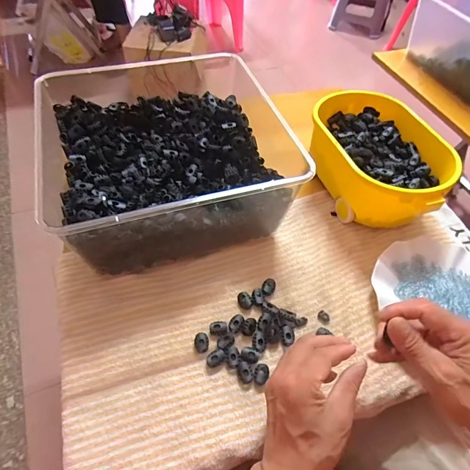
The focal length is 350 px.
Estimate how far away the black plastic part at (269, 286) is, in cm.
46.0
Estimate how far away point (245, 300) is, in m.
0.440
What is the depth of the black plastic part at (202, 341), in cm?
41.4
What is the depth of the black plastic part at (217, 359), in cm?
40.2
